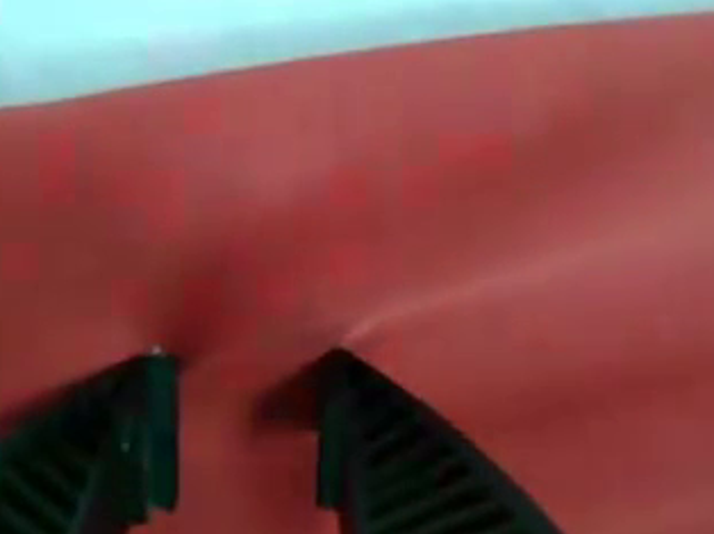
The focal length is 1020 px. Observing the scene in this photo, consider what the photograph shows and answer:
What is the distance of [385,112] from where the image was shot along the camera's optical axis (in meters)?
0.129

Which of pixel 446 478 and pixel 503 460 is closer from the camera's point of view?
pixel 446 478

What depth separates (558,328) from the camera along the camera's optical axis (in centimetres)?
14.3

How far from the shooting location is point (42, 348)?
129mm

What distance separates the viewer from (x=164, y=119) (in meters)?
0.123

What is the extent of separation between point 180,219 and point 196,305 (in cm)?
1.2

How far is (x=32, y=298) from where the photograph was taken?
12.7cm

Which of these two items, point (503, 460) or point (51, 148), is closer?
point (51, 148)

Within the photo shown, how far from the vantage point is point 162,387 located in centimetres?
12.6

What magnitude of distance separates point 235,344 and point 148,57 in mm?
39

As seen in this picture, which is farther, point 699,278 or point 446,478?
point 699,278

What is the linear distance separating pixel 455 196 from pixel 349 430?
3.4 centimetres

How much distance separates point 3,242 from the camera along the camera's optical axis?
124 mm

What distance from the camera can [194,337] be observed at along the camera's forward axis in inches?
5.21

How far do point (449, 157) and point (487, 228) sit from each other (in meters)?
0.011

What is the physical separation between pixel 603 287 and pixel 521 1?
0.039m

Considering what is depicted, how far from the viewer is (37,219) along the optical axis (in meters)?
0.123

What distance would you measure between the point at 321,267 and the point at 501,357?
2.9 cm

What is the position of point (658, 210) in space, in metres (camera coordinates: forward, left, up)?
(0.140, -0.039, 0.007)

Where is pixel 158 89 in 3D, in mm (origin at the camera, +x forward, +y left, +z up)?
(124, 24, 22)

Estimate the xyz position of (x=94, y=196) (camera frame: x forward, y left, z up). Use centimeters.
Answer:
(12.3, 3.2, 0.9)
